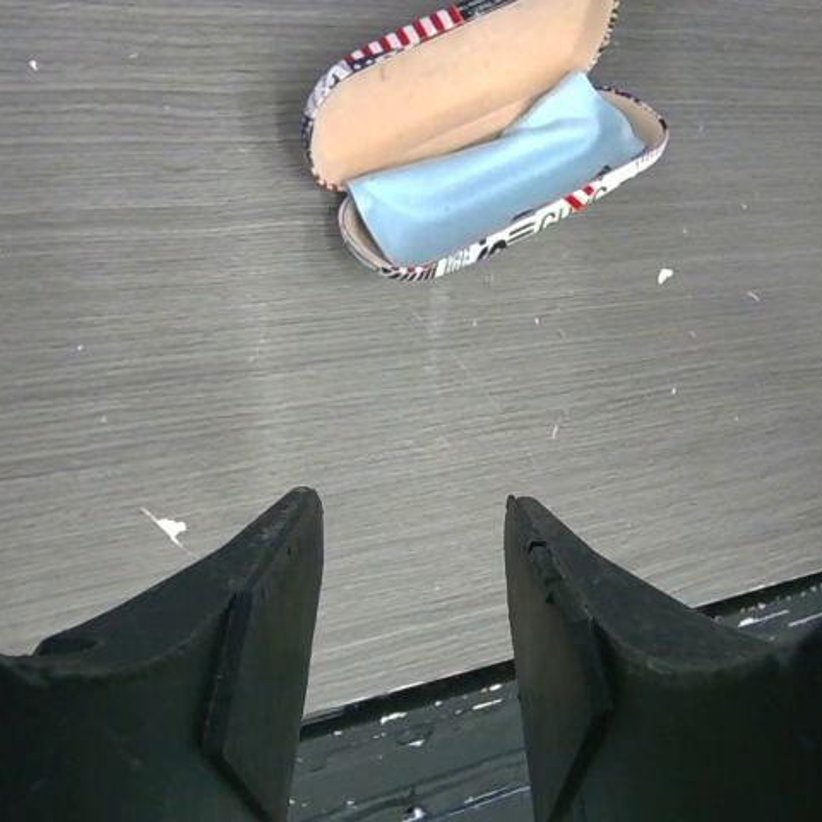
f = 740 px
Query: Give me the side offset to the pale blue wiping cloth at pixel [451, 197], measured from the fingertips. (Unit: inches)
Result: 0.6 in right.
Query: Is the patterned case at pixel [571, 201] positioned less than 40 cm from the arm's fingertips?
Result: Yes.
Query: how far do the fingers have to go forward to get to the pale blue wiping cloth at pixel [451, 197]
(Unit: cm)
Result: About 20.0 cm.
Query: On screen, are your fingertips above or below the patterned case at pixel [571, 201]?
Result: Below.
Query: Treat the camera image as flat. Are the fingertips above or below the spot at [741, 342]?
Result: Below.
